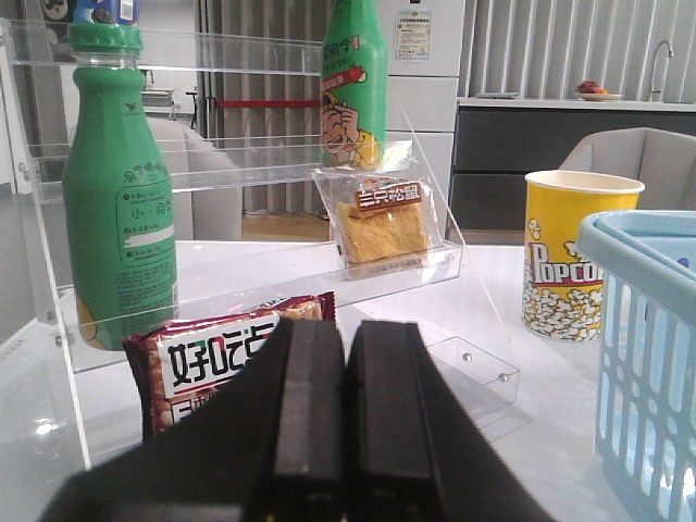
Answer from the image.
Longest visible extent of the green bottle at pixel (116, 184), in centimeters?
18.6 centimetres
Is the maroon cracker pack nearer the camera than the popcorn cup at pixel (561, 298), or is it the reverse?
the maroon cracker pack
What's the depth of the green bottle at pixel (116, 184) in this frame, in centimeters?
32.4 centimetres
